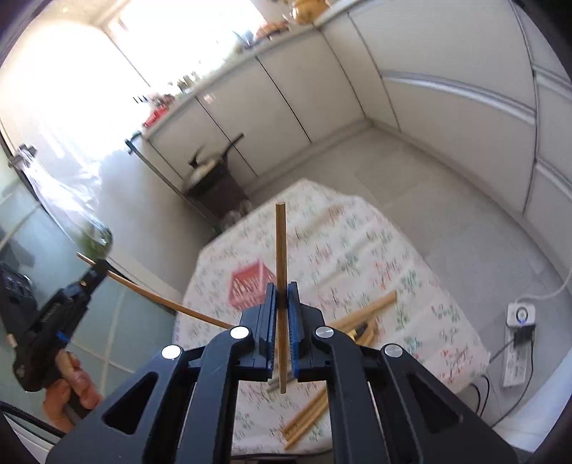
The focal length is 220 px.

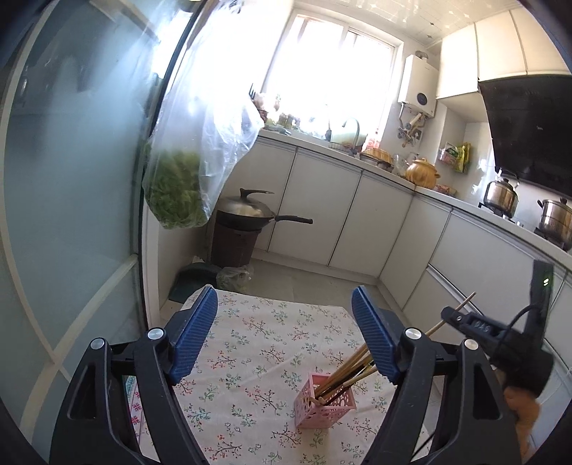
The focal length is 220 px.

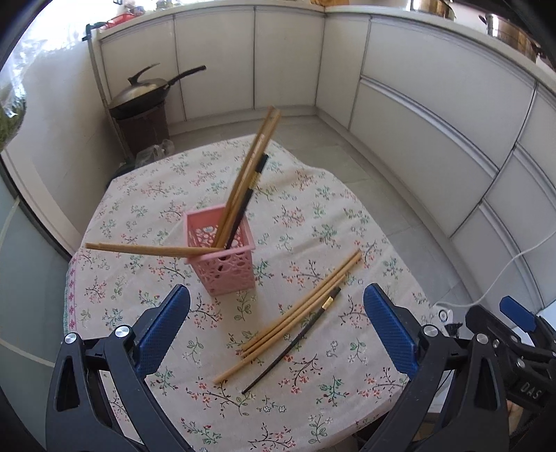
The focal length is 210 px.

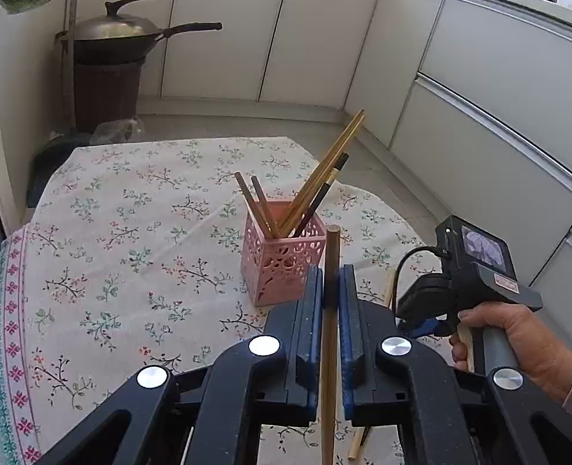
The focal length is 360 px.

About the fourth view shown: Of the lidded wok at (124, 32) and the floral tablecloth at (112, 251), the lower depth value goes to the floral tablecloth.
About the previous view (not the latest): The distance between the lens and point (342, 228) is 0.368 m.
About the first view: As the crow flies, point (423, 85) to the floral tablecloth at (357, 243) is 0.623 m.
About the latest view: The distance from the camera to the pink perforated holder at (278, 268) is 0.380 m.
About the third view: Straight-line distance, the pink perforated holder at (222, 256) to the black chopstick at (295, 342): 0.147 m.
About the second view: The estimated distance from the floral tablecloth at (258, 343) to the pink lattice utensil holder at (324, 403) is 0.236 m.
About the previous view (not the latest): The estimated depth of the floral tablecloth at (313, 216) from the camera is 0.384 m.
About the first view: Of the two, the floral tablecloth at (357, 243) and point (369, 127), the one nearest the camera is the floral tablecloth at (357, 243).
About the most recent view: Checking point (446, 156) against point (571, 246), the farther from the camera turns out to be point (446, 156).
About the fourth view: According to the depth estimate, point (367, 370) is 0.073 m from the camera.
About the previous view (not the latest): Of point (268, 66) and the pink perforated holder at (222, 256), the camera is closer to the pink perforated holder at (222, 256).
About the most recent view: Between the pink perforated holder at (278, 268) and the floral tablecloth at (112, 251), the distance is 0.218 m.
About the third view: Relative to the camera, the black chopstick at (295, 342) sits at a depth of 0.247 m.
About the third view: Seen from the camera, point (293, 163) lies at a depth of 0.469 m.
